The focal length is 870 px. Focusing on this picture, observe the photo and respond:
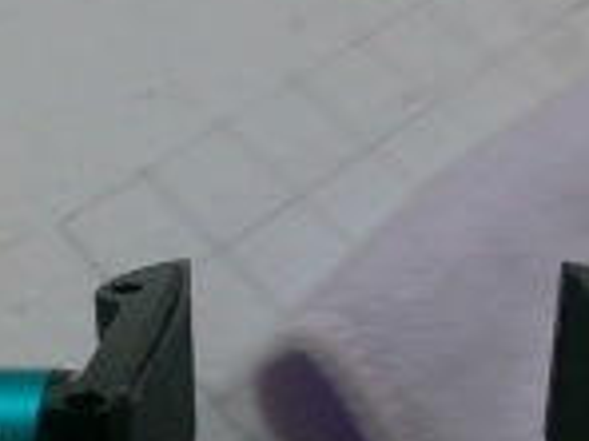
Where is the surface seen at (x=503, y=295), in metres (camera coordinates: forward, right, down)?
(0.148, 0.036, 0.013)

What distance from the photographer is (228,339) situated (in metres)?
0.148

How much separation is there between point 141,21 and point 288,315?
0.271 feet

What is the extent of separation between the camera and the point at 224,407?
0.141m

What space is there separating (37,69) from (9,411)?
0.395 feet

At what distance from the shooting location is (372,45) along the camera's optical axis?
195 mm

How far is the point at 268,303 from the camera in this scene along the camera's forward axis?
0.153 metres

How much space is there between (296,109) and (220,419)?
0.233ft

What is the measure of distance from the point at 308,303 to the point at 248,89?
0.188ft

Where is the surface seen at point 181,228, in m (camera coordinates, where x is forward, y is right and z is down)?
(0.162, -0.021, 0.002)

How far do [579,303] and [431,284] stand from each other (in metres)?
0.048

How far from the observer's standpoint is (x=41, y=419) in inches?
3.09

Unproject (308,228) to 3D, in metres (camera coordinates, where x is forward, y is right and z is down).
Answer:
(0.164, 0.003, 0.002)

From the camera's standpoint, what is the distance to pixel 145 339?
0.084 meters

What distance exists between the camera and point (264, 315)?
151 mm

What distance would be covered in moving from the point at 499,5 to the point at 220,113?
0.240 ft

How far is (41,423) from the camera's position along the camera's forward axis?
0.078m

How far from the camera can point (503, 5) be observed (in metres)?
0.206

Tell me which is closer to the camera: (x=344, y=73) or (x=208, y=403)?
(x=208, y=403)
